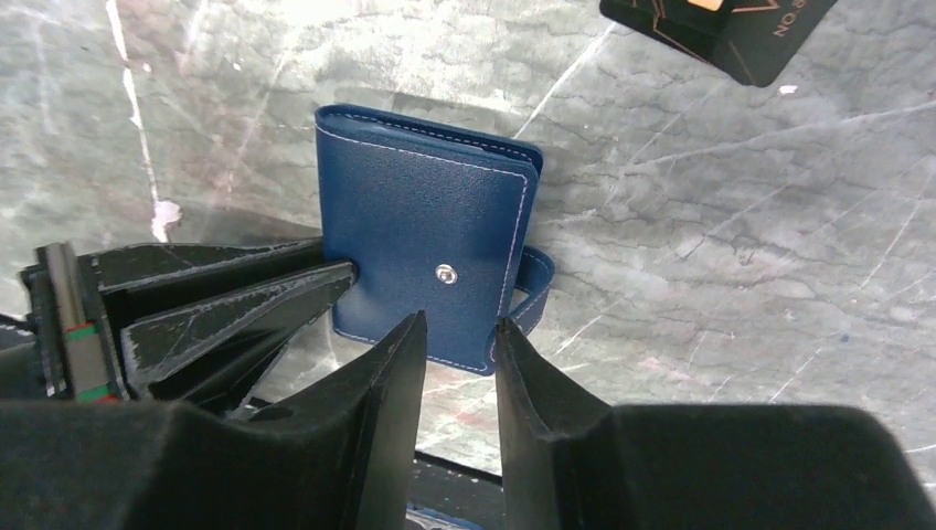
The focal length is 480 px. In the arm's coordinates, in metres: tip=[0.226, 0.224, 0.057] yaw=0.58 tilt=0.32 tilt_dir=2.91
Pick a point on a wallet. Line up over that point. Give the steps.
Wallet: pixel (427, 184)
Spot straight below the gripper: (480, 263)
Offset right in the picture ≈ -0.018 m
Offset up in the picture ≈ 0.029 m
Picture right, in the arm's axes = (cos(yaw), sin(yaw)) = (cos(0.58), sin(0.58)) = (0.836, 0.548)
Picture up, in the arm's axes = (-sin(yaw), cos(yaw)) = (-0.548, 0.836)
Move = offset right × picture right + offset up × picture up = -0.018 × (0.836, 0.548) + 0.029 × (-0.548, 0.836) = (-0.031, 0.014) m
Goal = tip + move = (0.226, 0.224) + (-0.031, 0.014) = (0.195, 0.238) m
Length of the move = √((-0.031)² + 0.014²) = 0.034 m
Lined up before moving (within 0.02 m)? 0.034 ≥ 0.02, so no
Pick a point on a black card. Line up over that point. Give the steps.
Black card: pixel (742, 35)
Spot straight below the gripper: (480, 263)
Offset right in the picture ≈ 0.069 m
Offset up in the picture ≈ 0.077 m
Picture right, in the arm's axes = (cos(yaw), sin(yaw)) = (cos(0.58), sin(0.58)) = (0.836, 0.548)
Picture up, in the arm's axes = (-sin(yaw), cos(yaw)) = (-0.548, 0.836)
Move = offset right × picture right + offset up × picture up = 0.069 × (0.836, 0.548) + 0.077 × (-0.548, 0.836) = (0.015, 0.102) m
Goal = tip + move = (0.226, 0.224) + (0.015, 0.102) = (0.241, 0.326) m
Length of the move = √(0.015² + 0.102²) = 0.103 m
Lined up before moving (within 0.02 m)? 0.103 ≥ 0.02, so no
